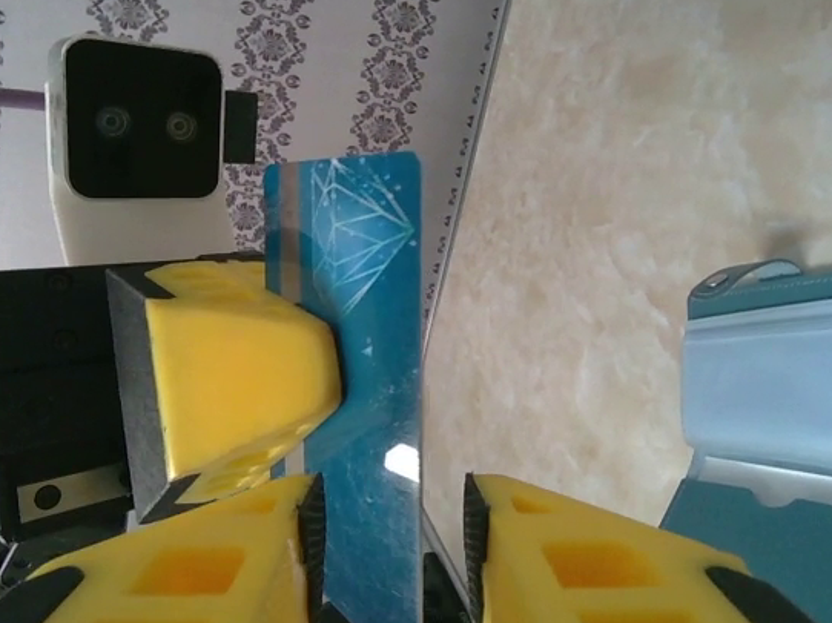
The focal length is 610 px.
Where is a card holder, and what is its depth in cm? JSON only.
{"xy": [782, 387], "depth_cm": 26.5}
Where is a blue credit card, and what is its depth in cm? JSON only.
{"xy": [341, 215], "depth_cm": 10.0}
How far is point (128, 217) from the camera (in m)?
0.170
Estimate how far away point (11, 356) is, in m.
0.146
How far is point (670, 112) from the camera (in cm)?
36.2
